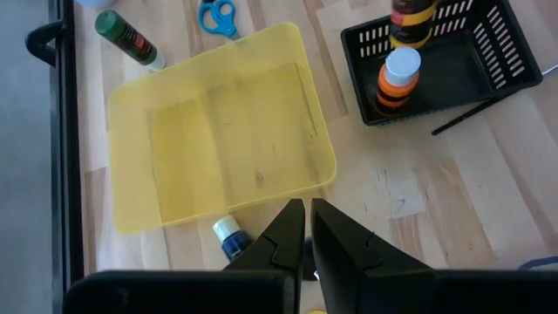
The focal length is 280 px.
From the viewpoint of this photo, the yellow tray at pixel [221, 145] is 14.7 inches away.
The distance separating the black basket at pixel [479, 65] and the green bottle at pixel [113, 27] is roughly 16.7 inches.
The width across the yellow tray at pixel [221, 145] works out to 7.4 inches.
